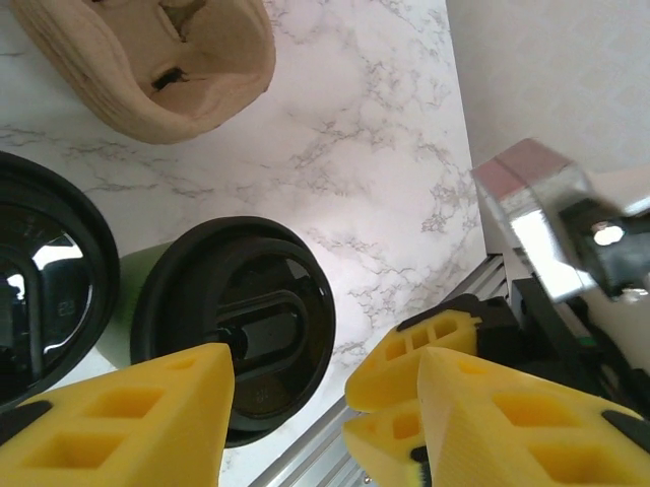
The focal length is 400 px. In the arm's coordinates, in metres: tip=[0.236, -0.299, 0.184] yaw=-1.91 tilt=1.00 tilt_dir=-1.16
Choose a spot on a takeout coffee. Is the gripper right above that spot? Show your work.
Takeout coffee: at (239, 329)
Where the gripper would land: (215, 342)
Gap right in the picture ~ 0.012 m
Gap up in the picture ~ 0.003 m
Picture right, in the arm's axes = (cos(yaw), sin(yaw)) = (cos(-1.91), sin(-1.91)) = (-0.333, -0.943)
Picture up, in the arm's axes = (-sin(yaw), cos(yaw)) = (0.943, -0.333)
Move = gap right * picture right + gap up * picture up = 0.012 * (-0.333, -0.943) + 0.003 * (0.943, -0.333) = (-0.001, -0.012) m
New position = tip + move = (0.236, -0.299) + (-0.001, -0.012) = (0.235, -0.311) m
Length of the move = sqrt((-0.001)**2 + (-0.012)**2) = 0.012 m
Lined up (within 0.02 m)? 0.012 < 0.02, so yes
